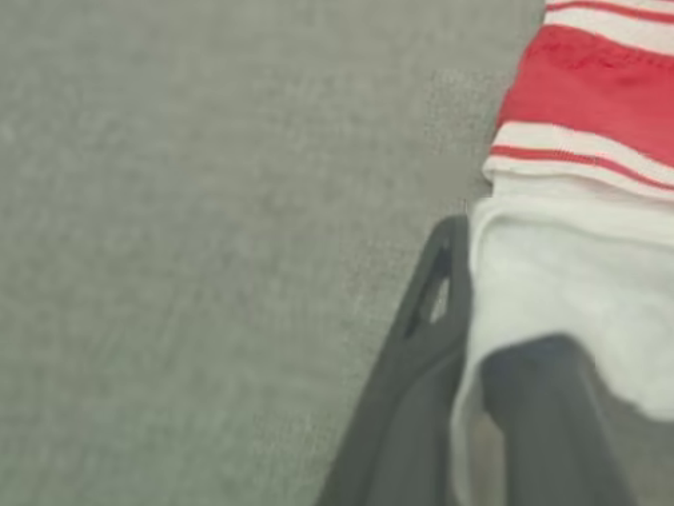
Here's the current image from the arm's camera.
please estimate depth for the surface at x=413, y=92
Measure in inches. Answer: About 8.4 in.
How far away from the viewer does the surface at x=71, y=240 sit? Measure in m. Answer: Close to 0.179 m.
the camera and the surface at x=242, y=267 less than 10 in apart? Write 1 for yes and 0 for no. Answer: 1
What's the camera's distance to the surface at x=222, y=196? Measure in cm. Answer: Its depth is about 18.8 cm.
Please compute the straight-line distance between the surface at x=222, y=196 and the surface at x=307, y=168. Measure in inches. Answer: Roughly 0.9 in in a straight line.
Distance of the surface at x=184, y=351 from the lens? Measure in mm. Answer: About 164 mm from the camera.
